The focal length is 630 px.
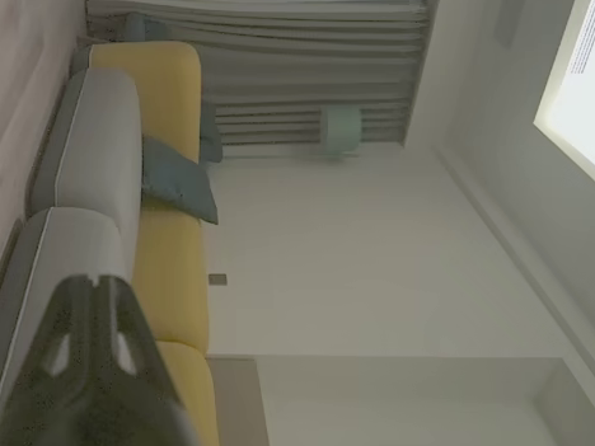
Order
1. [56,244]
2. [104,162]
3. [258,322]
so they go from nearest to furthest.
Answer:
1. [56,244]
2. [104,162]
3. [258,322]

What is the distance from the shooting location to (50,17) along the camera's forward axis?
2.61m

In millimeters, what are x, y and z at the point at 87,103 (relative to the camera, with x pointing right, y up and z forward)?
(-931, 548, 2653)

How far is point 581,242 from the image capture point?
12.840 feet

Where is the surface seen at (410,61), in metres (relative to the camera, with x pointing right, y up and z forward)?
(0.751, 1.147, 4.745)

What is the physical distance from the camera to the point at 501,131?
182.91 inches

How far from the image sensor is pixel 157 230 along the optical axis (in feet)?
9.77

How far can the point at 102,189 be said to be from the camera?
6.881 ft

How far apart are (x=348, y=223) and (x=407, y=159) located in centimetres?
111.4

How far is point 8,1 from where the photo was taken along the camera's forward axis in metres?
1.86

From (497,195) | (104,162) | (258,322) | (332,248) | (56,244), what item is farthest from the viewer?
(497,195)

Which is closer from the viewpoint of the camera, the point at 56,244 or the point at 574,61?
the point at 56,244

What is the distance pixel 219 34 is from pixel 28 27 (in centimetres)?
222.1

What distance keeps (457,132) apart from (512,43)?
764 millimetres

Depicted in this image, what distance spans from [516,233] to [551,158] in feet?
1.58

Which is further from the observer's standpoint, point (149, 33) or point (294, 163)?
point (294, 163)

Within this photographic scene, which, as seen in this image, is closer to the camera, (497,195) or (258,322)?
(258,322)

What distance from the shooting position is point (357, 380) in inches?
125.87

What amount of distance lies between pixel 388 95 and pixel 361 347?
2.31m

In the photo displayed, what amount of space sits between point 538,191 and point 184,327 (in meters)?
2.64

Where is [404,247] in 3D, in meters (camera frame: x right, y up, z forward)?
(0.595, -0.139, 3.978)

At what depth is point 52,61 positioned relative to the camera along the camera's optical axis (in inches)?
104.49

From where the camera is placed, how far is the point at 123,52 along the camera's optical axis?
128.13 inches
